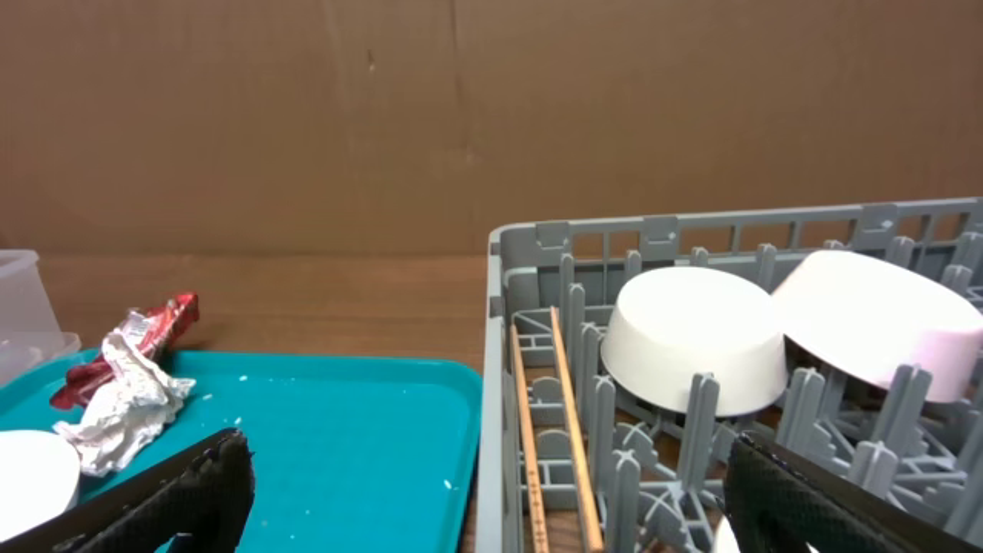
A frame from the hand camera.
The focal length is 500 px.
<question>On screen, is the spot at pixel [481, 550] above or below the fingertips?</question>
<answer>below</answer>
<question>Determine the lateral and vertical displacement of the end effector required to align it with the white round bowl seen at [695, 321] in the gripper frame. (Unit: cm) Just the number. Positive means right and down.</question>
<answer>[12.2, 7.6]</answer>
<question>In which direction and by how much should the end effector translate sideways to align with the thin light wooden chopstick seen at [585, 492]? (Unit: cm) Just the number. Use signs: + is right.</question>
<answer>5.1</answer>
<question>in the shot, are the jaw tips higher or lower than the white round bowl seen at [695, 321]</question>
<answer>lower</answer>
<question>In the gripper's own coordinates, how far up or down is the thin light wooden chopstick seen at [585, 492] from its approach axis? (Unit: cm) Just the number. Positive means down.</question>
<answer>14.1</answer>
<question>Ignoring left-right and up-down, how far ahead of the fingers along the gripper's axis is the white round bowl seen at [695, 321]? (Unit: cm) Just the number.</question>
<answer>18.5</answer>
